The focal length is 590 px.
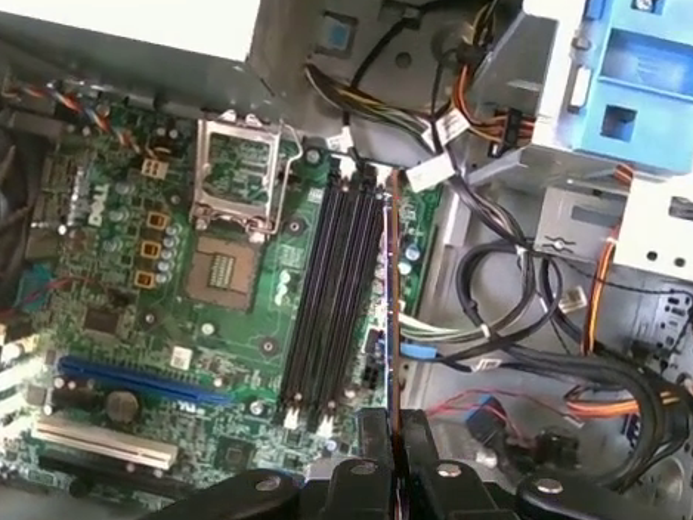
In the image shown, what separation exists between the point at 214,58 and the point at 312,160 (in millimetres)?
141

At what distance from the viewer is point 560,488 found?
106 mm

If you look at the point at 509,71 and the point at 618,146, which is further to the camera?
the point at 509,71

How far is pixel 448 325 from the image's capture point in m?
0.368

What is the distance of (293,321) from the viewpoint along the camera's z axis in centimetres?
36.0

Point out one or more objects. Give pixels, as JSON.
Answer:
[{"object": "ram", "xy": [392, 315]}]

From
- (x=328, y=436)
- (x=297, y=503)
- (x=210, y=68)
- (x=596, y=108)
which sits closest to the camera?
(x=297, y=503)

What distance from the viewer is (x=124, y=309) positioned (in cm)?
36.3

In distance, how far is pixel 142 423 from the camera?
14.49 inches

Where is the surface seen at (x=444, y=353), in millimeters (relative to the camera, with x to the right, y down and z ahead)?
(58, 56, 351)

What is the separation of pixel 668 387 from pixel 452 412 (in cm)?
12.9

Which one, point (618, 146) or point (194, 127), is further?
point (194, 127)

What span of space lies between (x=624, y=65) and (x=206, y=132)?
0.728ft

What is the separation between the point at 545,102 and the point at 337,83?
0.551 ft

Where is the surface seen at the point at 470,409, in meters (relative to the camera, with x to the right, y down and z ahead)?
(0.072, 0.087, 0.340)

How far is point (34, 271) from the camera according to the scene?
35.3cm

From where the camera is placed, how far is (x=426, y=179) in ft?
1.055

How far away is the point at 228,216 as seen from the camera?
13.77 inches
